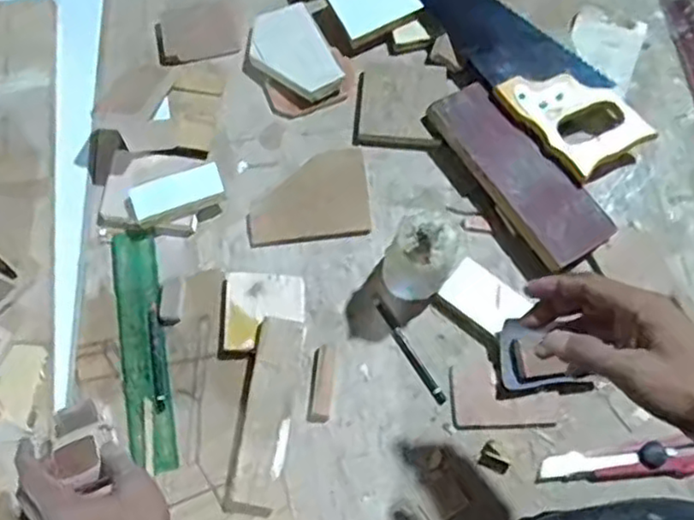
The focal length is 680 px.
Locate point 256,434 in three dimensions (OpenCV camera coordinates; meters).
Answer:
(-0.086, 0.165, 0.641)

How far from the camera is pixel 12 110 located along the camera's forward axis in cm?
72.6

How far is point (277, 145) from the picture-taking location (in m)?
0.755

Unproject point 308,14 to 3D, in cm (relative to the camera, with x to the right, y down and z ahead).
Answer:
(-4.5, -28.4, 78.4)

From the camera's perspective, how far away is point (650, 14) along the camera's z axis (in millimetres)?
790

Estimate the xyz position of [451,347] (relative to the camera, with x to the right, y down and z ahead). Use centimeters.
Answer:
(10.6, 8.9, 69.5)

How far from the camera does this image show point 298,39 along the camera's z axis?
76.5cm

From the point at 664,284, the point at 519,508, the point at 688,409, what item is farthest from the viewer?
the point at 664,284

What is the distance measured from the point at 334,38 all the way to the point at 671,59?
15.21 inches

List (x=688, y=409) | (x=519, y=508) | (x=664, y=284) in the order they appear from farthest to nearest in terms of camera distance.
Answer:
(x=664, y=284) → (x=519, y=508) → (x=688, y=409)

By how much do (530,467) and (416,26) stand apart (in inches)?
19.42

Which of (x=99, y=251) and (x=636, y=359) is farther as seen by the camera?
(x=99, y=251)

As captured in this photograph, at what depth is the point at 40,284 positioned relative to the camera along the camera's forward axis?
2.186 ft

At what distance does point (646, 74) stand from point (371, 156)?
1.065 feet

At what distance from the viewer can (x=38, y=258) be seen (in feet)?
2.214

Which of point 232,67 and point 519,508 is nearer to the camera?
point 519,508

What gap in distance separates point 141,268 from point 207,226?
0.271 feet

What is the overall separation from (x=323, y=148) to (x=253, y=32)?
0.520 feet

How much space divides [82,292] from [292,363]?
0.237m

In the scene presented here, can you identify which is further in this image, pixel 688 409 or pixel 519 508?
pixel 519 508

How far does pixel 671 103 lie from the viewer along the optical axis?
0.780m

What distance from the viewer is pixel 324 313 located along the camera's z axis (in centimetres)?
70.5

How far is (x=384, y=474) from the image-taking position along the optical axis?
65.8cm
